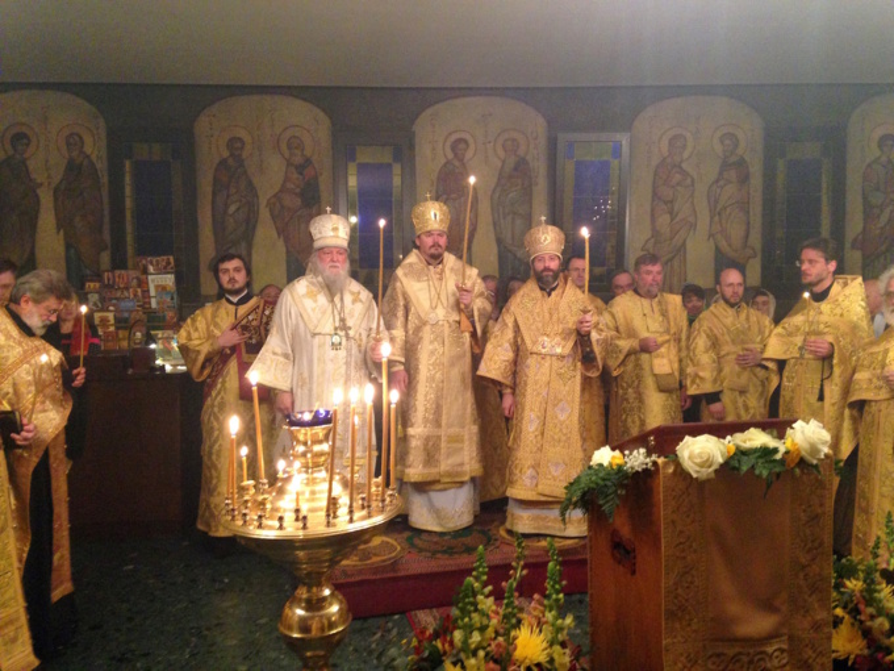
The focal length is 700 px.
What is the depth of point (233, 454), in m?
2.139
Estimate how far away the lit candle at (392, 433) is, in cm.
230.7
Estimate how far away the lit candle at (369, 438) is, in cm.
218.1
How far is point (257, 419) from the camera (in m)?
2.305
